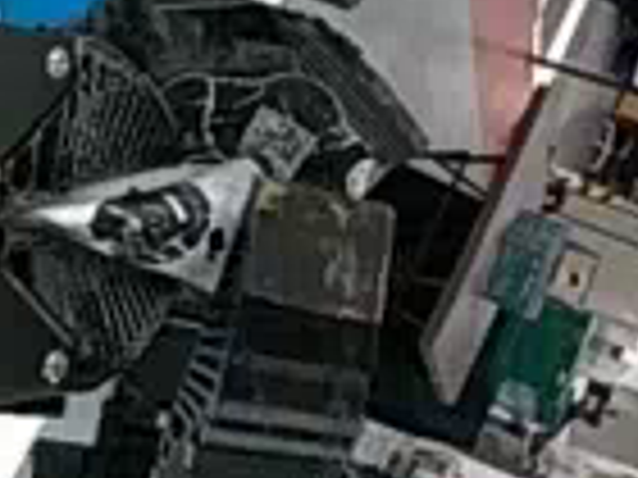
[INFO] depth of the point at 530,298 (m): 2.71
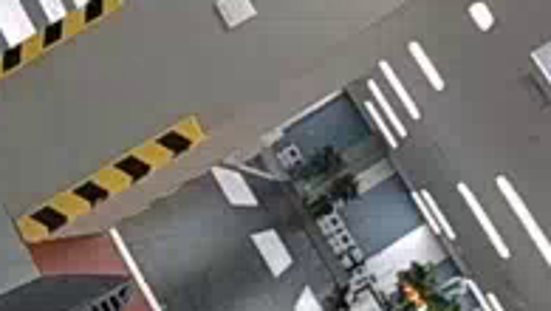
[INFO] depth of the point at 315,100 (m): 3.06
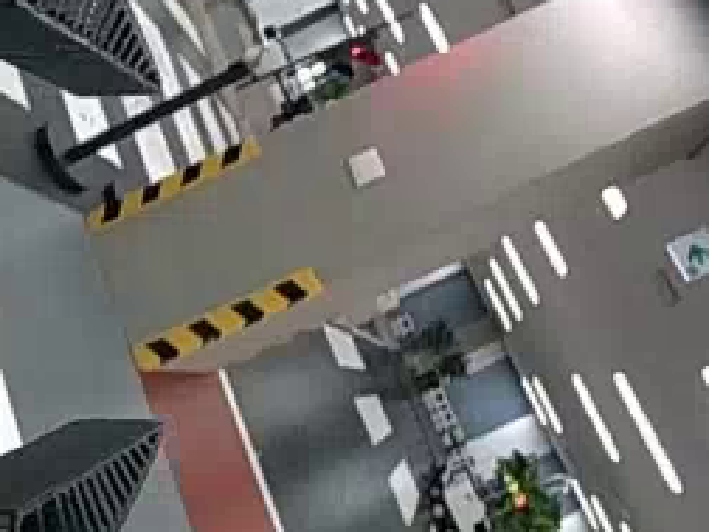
[INFO] depth of the point at 445,122 (m): 2.45
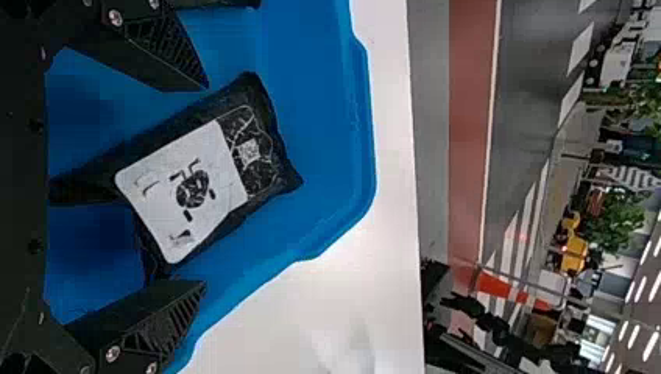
[INFO] depth of the point at 357,111 (m): 0.23
